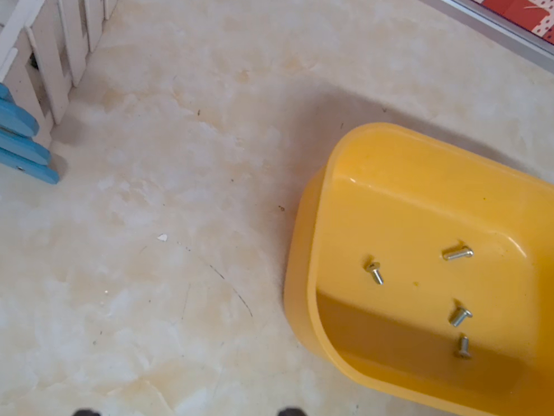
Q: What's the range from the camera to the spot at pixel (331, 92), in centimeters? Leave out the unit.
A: 36.4
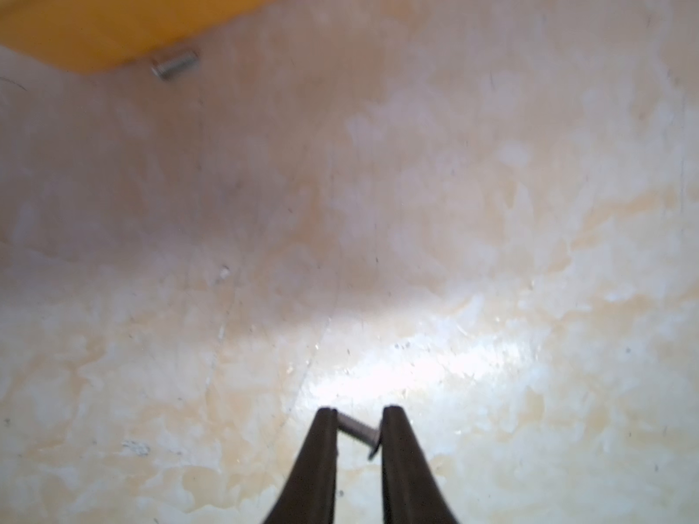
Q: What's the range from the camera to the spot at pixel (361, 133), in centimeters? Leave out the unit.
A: 15.9
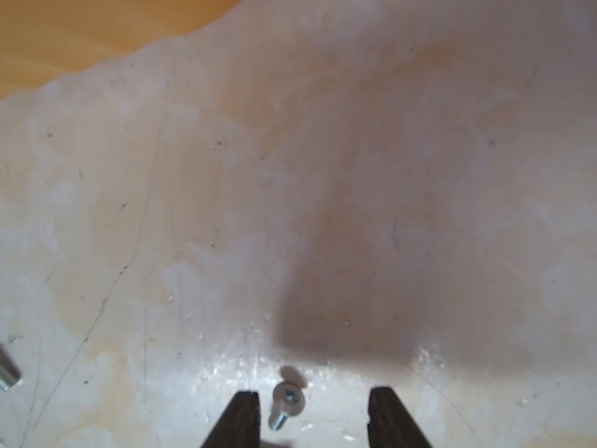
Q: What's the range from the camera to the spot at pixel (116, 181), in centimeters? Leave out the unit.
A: 11.4
